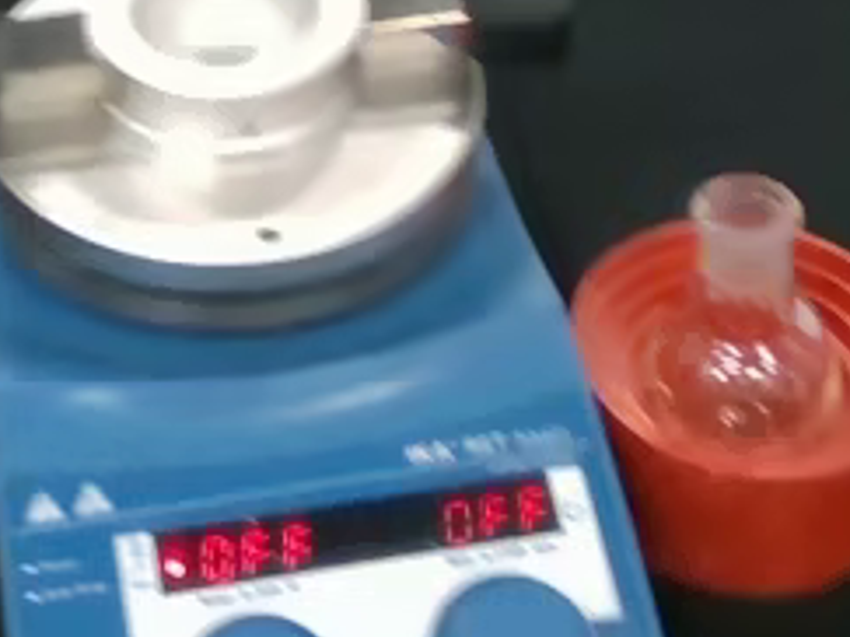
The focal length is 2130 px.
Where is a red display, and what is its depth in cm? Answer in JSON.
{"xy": [487, 512], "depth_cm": 53.7}
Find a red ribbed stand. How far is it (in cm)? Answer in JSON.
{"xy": [736, 519], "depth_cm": 55.5}
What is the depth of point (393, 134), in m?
0.581
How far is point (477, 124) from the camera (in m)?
0.586
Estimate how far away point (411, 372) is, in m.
0.556
